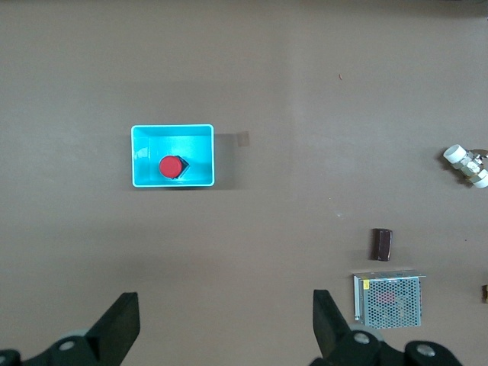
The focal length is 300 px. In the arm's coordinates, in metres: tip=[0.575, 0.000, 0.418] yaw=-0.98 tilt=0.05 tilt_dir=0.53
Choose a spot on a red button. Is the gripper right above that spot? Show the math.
Red button: pixel (170, 165)
Spot straight below the gripper: (241, 209)
Error right in the picture ≈ -0.119 m
Error up in the picture ≈ 0.087 m
Picture right, in the arm's axes = (cos(yaw), sin(yaw)) = (cos(-0.98), sin(-0.98)) = (0.557, -0.830)
Picture up, in the arm's axes = (-sin(yaw), cos(yaw)) = (0.830, 0.557)
Move = error right × picture right + error up × picture up = -0.119 × (0.557, -0.830) + 0.087 × (0.830, 0.557) = (0.006, 0.147) m
Target = tip + move = (0.575, 0.000) + (0.006, 0.147) = (0.581, 0.147) m
Length of the move = √(0.006² + 0.147²) = 0.147 m
Lined up (within 0.02 m)? 0.147 ≥ 0.02, so no
